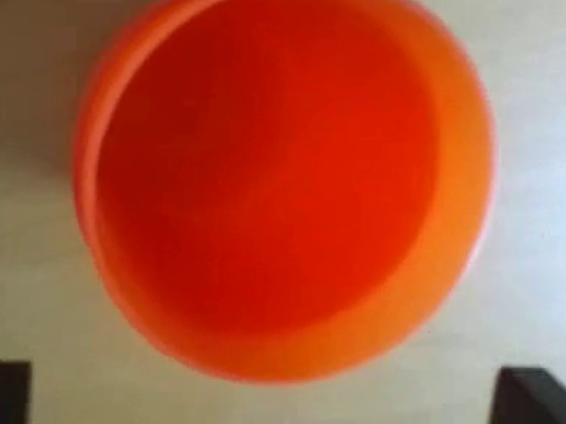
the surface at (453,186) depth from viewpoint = 26.0 centimetres
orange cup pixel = (282,165)
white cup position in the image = not visible
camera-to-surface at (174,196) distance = 29.5 centimetres
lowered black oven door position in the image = not in frame
